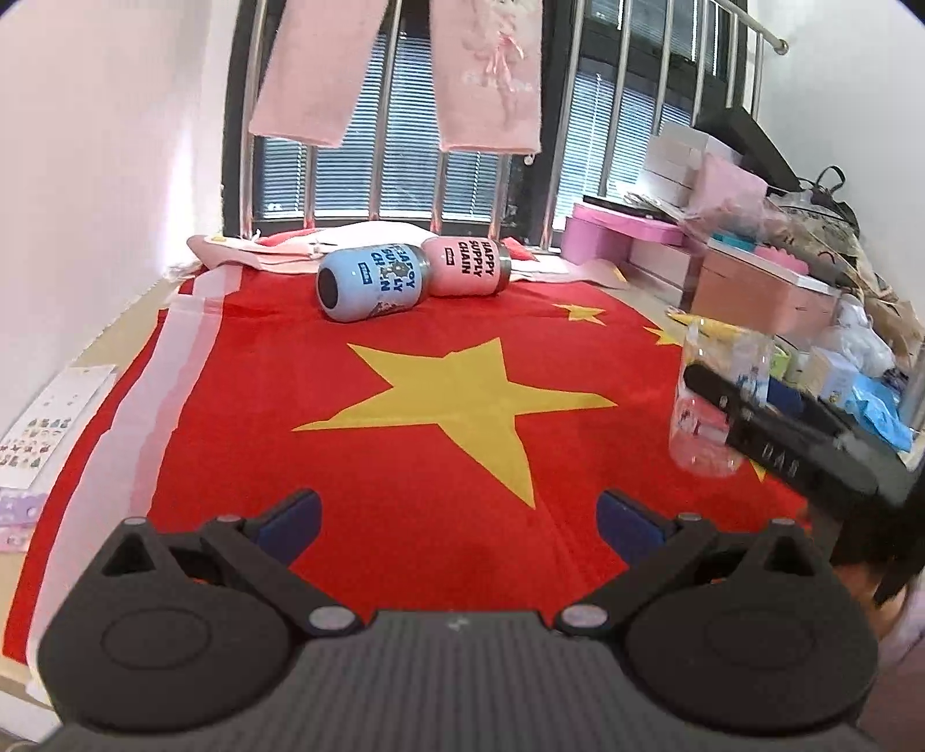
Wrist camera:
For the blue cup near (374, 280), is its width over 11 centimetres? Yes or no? No
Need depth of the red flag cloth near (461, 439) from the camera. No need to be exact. 29 centimetres
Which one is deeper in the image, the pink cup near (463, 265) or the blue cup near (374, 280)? The pink cup
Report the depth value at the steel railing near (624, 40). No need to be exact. 70 centimetres
